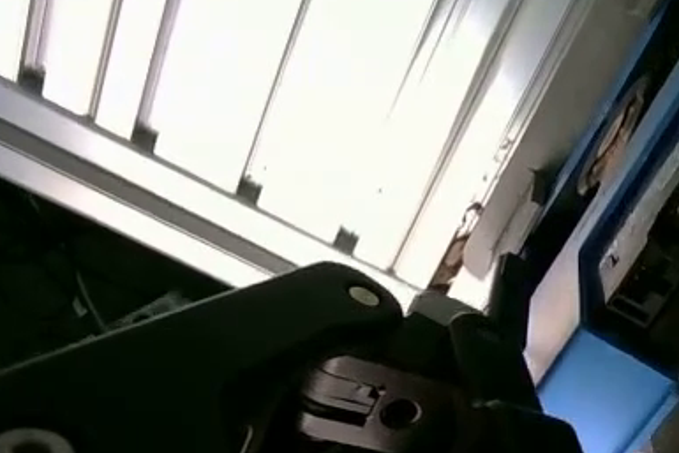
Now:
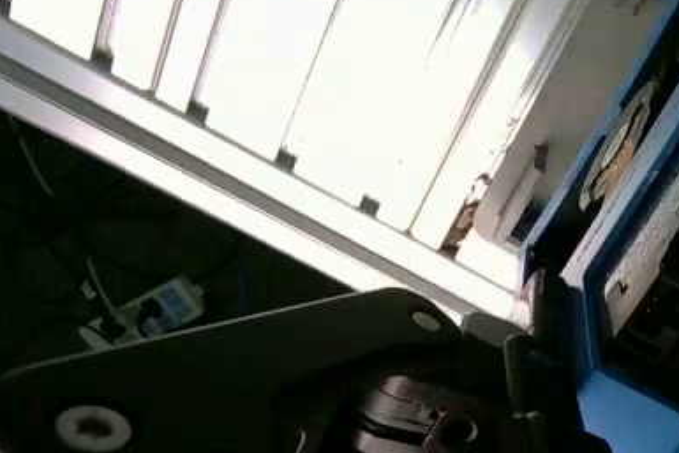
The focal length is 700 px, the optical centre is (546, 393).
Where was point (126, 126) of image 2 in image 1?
[63, 156]
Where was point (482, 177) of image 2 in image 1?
[473, 206]
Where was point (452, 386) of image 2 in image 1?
moved
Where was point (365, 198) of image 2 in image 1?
[341, 231]
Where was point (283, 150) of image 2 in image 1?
[245, 180]
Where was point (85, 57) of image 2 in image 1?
[11, 78]
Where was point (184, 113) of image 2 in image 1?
[129, 141]
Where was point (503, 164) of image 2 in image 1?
[496, 191]
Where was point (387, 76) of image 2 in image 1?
[361, 95]
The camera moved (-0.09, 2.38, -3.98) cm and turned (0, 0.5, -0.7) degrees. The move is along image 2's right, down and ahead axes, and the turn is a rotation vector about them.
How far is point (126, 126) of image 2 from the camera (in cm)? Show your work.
In image 1: (63, 156)
Lens distortion: too large to triangulate
Estimated depth ≈ 29.6 cm
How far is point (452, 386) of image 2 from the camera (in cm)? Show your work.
In image 1: it moved, so can't triangulate
Estimated depth ≈ 11.1 cm
